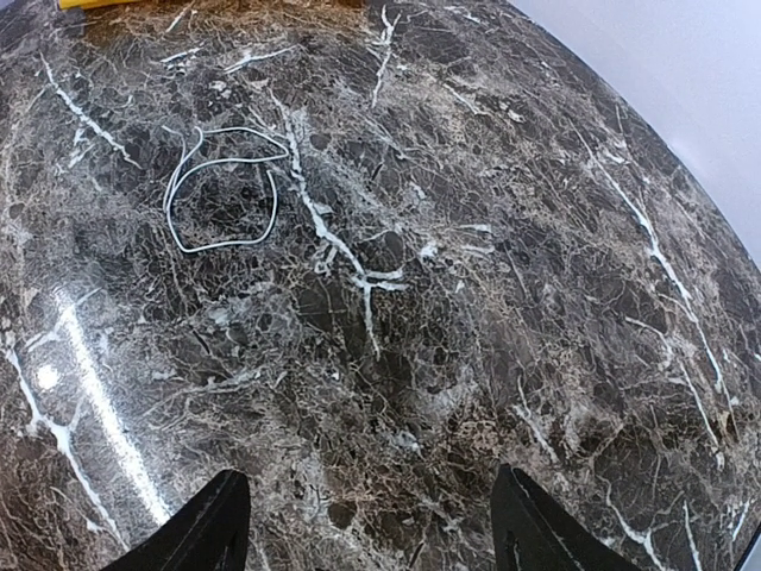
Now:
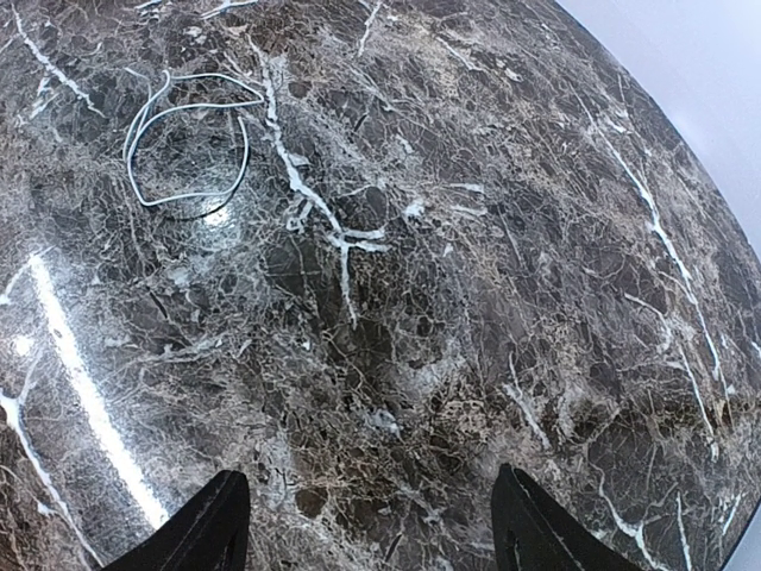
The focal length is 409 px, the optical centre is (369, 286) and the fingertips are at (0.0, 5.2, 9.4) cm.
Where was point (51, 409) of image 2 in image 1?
[101, 436]
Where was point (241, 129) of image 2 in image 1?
[270, 180]
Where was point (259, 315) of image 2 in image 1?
[293, 350]
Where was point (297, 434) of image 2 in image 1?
[329, 454]
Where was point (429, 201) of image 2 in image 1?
[442, 242]
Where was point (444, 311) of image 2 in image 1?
[457, 341]
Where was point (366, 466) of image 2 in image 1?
[391, 482]
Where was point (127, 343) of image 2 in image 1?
[173, 376]
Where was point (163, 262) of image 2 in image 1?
[204, 303]
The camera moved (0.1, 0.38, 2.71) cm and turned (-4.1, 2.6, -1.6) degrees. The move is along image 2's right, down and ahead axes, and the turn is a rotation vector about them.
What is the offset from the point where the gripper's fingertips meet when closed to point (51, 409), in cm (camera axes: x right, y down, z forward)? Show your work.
Same point in image 1: (101, 436)
Lens distortion: too large to triangulate
Estimated depth ~ 16.8 cm
Right of the camera ~ -17.3 cm
Down from the camera ~ 6.7 cm
From the fingertips = (right, down, depth) - fingertips = (-17.3, 6.7, 16.8) - (0.0, 5.2, 9.4) = (-17.3, 1.5, 7.4) cm
Between the fingers? no
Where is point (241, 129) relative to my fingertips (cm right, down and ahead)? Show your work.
Same point in image 1: (270, 180)
Lens distortion: too large to triangulate
Estimated depth ~ 23.3 cm
Right of the camera ~ -7.9 cm
Down from the camera ~ -9.8 cm
From the fingertips = (right, down, depth) - fingertips = (-7.9, -9.8, 23.3) - (0.0, 5.2, 9.4) = (-7.9, -15.0, 13.9) cm
Between the fingers? no
